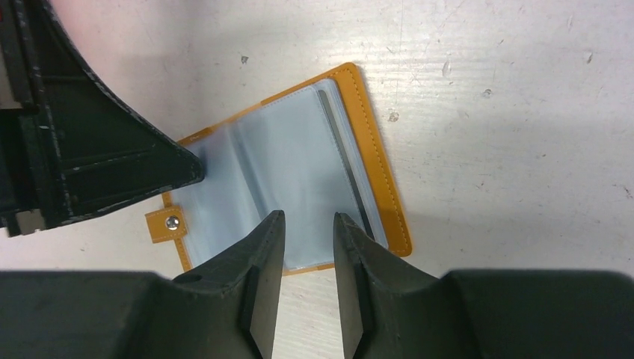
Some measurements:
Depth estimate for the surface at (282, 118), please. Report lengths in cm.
18.6 centimetres

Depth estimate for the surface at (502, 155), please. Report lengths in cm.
14.9 centimetres

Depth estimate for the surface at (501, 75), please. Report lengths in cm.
14.3 centimetres

